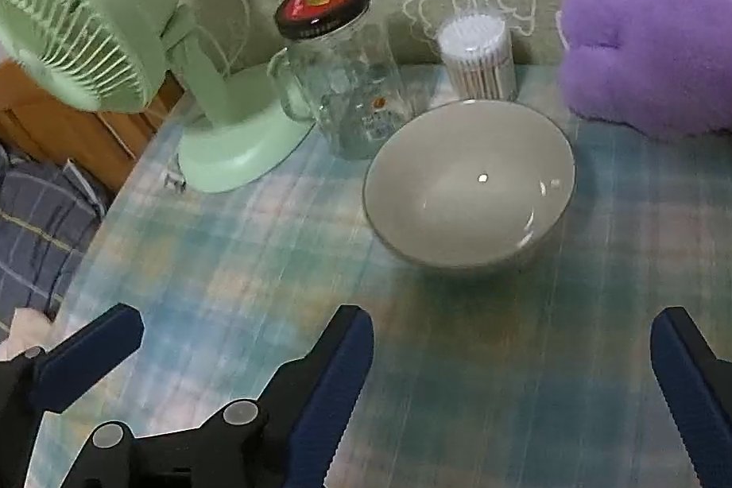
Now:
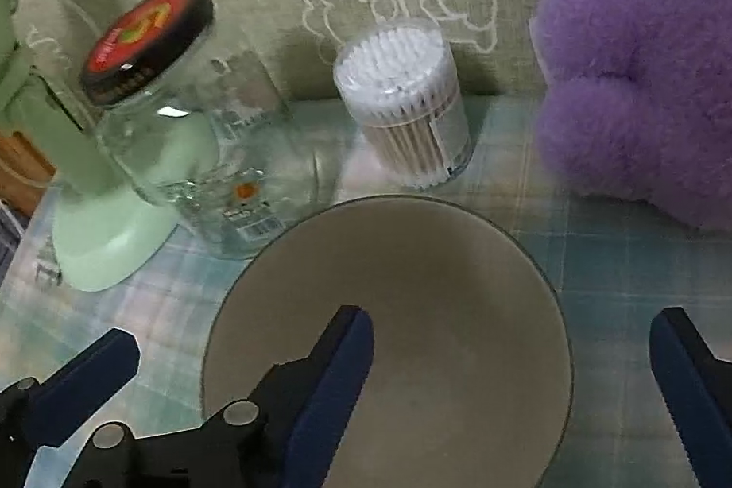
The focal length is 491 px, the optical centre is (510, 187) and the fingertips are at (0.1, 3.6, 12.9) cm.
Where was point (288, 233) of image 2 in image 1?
[403, 128]
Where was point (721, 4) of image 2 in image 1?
[672, 2]
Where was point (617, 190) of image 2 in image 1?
[607, 115]
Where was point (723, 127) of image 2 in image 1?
[673, 76]
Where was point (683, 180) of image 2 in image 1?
[648, 110]
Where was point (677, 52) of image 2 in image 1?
[645, 31]
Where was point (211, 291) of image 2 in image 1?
[334, 179]
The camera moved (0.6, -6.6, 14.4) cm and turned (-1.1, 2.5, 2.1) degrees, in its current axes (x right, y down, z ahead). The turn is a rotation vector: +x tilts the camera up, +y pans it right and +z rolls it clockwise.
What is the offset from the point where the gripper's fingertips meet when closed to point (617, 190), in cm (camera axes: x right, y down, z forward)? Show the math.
Same point in image 1: (607, 115)
Lens distortion: small
Corrected for the turn = (607, 115) rotated by (1.1, -2.5, -2.1) degrees = (582, 103)
Shift in y = 103 − 190 = -87 px
Pixels from centre = 103 − 187 = -84 px
Depth = (focal length × move down − pixels from centre × move ahead) ÷ shift = (491 × (-6.6) − (-84) × 14.4) ÷ (-87) = (-3240.6 − (-1209.6)) ÷ (-87) = -2031 ÷ (-87) = 23.3 cm
Right of the camera = (x − centre x) × depth ÷ focal length = (617 − 510) × 23.3 ÷ 491 = 5.1 cm
Down from the camera = (y − centre y) × depth ÷ focal length = (190 − 187) × 23.3 ÷ 491 = 0.1 cm
From the fingertips = (right, down, depth) − fingertips = (5.1, 0.1, 23.3) − (0.1, 3.6, 12.9) = (5.0, -3.5, 10.4) cm
Between the fingers? no
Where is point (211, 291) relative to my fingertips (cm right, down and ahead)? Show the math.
Same point in image 1: (334, 179)
Lens distortion: too large to triangulate
Estimated depth ≈ 23.7 cm
Right of the camera ≈ -16.9 cm
Down from the camera ≈ 5.9 cm
From the fingertips = (right, down, depth) − fingertips = (-16.9, 5.9, 23.7) − (0.1, 3.6, 12.9) = (-17.0, 2.3, 10.8) cm
Between the fingers? no
